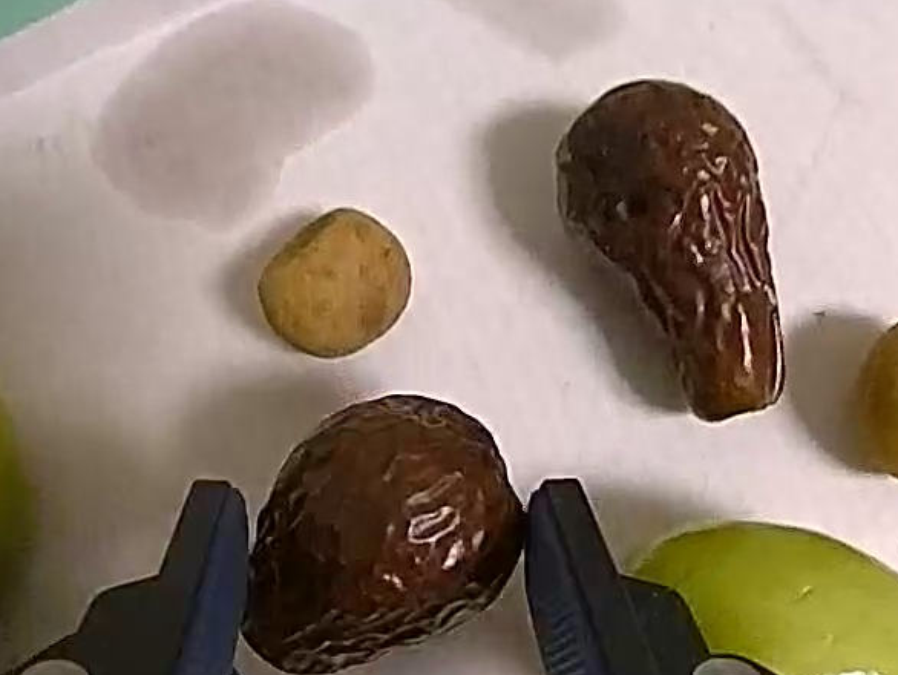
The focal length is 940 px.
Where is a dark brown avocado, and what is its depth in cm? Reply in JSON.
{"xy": [656, 163], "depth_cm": 13.6}
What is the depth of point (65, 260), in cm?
18.4
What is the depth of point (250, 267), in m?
0.175
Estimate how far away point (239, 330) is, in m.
0.171
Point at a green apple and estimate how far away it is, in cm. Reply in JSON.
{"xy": [819, 614], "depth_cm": 10.4}
